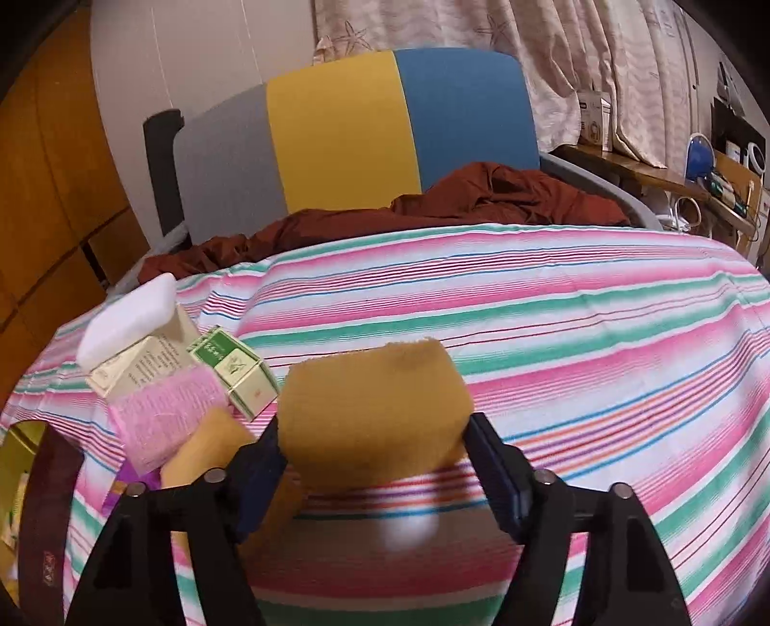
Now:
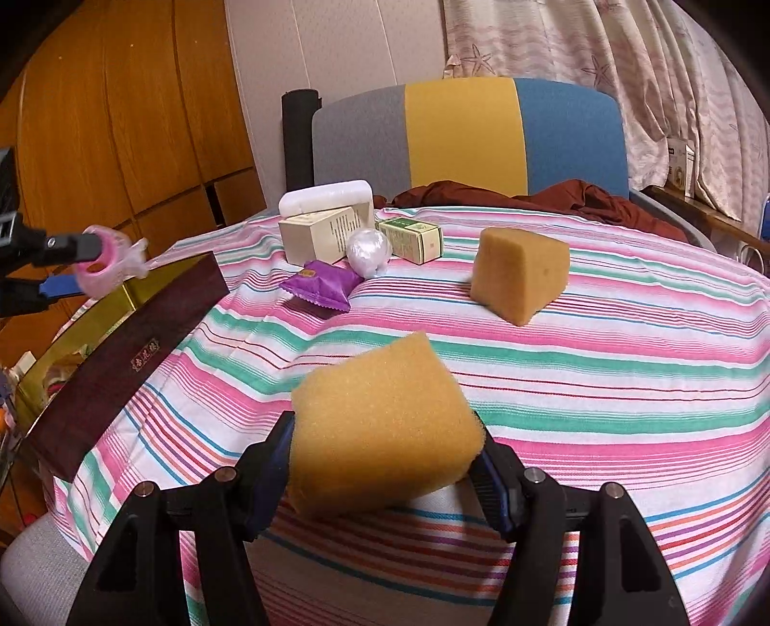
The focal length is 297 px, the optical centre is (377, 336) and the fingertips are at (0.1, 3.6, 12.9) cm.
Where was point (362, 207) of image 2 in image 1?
[166, 328]
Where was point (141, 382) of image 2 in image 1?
out of view
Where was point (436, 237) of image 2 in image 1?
[259, 380]
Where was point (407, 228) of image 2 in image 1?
[217, 369]
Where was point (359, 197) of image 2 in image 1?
[154, 321]
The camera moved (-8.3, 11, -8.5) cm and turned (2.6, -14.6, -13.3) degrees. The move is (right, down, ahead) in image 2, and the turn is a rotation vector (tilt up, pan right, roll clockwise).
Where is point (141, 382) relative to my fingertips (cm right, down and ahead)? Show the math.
Same point in image 1: out of view, so can't triangulate
Depth by eye ~ 19.0 cm
Right of the camera ~ -20.0 cm
Down from the camera ~ 3.9 cm
Offset = (right, down, depth) - fingertips = (-20.0, 3.9, 19.0) - (0.1, 3.6, 12.9) = (-20.1, 0.3, 6.1) cm
Would closing now pinch that exact spot? no
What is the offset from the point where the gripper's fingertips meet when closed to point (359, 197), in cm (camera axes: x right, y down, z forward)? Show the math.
Same point in image 1: (154, 321)
Lens distortion: large, but it mostly cancels out here
Without the rotation = (154, 321) rotated by (-2.6, 14.6, 13.3) degrees = (262, 300)
Shift in y = 300 - 197 = 103 px
Pixels from centre = 300 - 336 = -36 px
Depth = (focal length * move down - pixels from centre * move ahead) / shift = (297 * 11 - (-36) * (-8.5)) / 103 = (3267 - 306) / 103 = 2961 / 103 = 28.7 cm
Right of the camera ~ -1.9 cm
Down from the camera ~ -14.6 cm
Offset = (right, down, depth) - fingertips = (-1.9, -14.6, 28.7) - (0.1, 3.6, 12.9) = (-2.0, -18.2, 15.8) cm
Would closing now pinch that exact spot? no
